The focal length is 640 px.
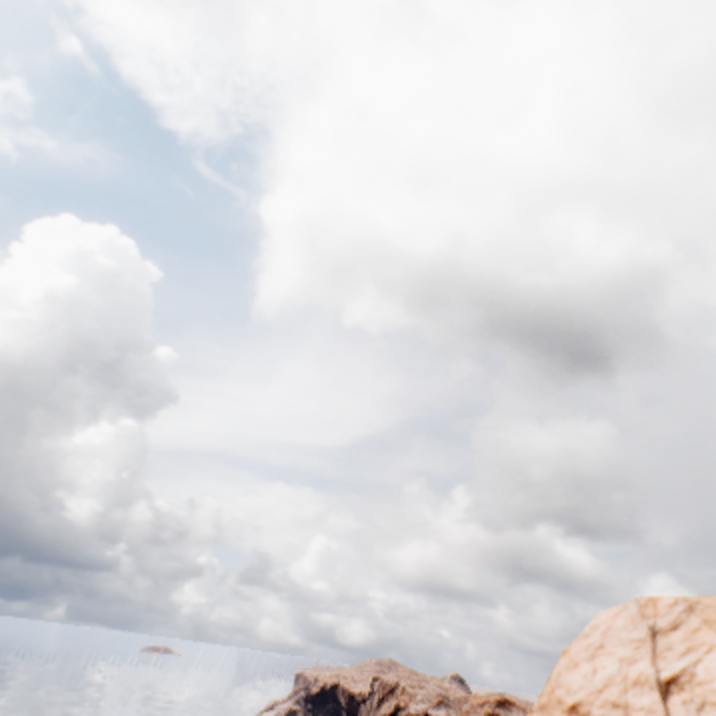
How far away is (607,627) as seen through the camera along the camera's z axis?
160ft

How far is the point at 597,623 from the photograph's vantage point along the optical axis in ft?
164

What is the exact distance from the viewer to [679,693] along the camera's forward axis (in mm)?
40057

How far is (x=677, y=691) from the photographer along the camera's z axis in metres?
40.2

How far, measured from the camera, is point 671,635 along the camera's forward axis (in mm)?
44197

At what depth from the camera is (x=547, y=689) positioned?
48.7m

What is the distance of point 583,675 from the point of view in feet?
153
